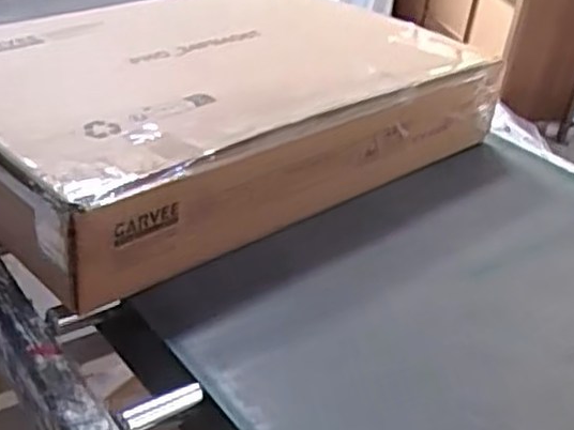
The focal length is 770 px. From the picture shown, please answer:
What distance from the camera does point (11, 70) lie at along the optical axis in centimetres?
112.8

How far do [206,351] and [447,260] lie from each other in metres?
0.391

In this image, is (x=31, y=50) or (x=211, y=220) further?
(x=31, y=50)

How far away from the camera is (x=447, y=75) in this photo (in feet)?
4.074

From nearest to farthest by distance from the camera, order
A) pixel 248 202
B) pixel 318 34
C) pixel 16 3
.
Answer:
1. pixel 248 202
2. pixel 318 34
3. pixel 16 3

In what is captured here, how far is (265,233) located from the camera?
110.9 centimetres

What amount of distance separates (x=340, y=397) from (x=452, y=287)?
0.271 metres

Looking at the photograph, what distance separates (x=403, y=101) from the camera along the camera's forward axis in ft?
3.925

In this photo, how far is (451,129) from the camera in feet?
4.355

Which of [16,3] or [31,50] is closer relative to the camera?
[31,50]

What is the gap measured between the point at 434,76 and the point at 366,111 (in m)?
0.158

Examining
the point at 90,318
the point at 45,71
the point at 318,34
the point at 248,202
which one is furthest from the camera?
the point at 318,34

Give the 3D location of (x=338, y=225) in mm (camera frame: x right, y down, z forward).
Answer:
(74, 15, 1136)

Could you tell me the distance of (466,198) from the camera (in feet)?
4.136

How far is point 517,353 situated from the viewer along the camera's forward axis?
93.1 centimetres

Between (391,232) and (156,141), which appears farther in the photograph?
(391,232)

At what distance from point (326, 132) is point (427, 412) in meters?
0.420

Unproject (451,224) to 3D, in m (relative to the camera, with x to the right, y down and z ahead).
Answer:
(0.243, 0.014, 1.187)

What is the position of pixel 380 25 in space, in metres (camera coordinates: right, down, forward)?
(0.157, -0.321, 1.331)

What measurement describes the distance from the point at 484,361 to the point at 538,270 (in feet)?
0.775

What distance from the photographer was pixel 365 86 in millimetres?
1181

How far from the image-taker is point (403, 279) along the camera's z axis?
1.040 metres

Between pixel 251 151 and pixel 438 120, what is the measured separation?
0.405 meters
